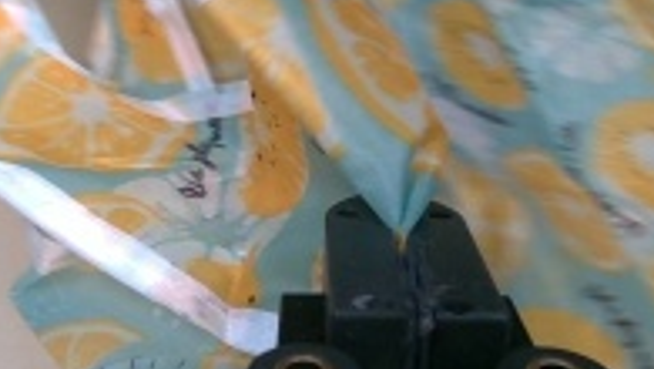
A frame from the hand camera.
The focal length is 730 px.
Tell me the distance from the camera to point (283, 8). Use centimeters. Answer: 11.4cm
Calculate the distance from point (353, 333) to point (293, 340). Use centimeters. Answer: 1.2cm
which one is more distant point (330, 276) or point (602, 11) Answer: point (602, 11)
how far away is point (602, 11) from point (612, 25)
Use centimeters. Answer: 0.9cm
Going by depth from the camera, is point (612, 25) the nearer one relative to point (353, 333)? Answer: no
